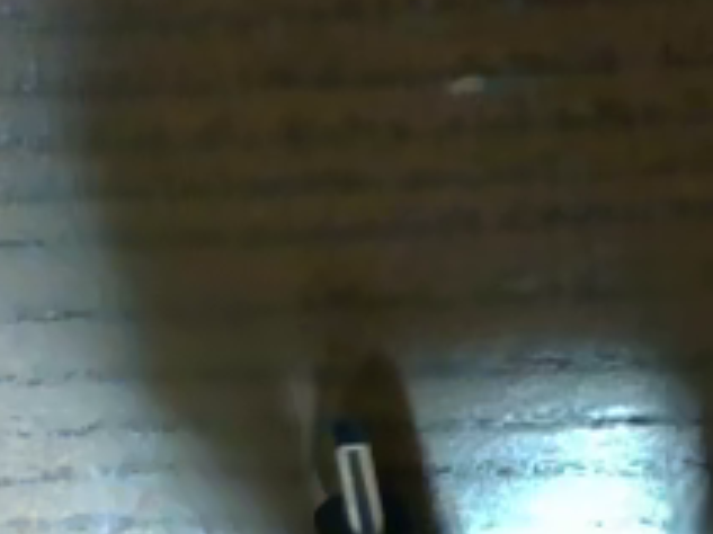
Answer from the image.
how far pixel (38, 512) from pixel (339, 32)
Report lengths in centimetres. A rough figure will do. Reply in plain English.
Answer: The Euclidean distance from pixel (38, 512) to pixel (339, 32) measures 4 centimetres.
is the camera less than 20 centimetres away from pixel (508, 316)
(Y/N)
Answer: Y
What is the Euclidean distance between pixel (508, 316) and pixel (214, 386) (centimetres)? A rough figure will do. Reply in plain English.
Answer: The actual distance between pixel (508, 316) and pixel (214, 386) is close to 2 centimetres.
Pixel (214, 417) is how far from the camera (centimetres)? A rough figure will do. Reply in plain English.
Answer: In this image, the depth of pixel (214, 417) is roughly 8 centimetres.
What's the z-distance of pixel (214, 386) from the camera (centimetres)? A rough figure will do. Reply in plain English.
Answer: Relative to the camera, pixel (214, 386) sits at a depth of 8 centimetres.
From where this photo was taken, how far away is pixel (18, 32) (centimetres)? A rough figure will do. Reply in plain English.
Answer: The depth of pixel (18, 32) is 7 centimetres.
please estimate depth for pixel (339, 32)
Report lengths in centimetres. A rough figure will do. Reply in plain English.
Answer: Looking through the camera, pixel (339, 32) is about 7 centimetres away.
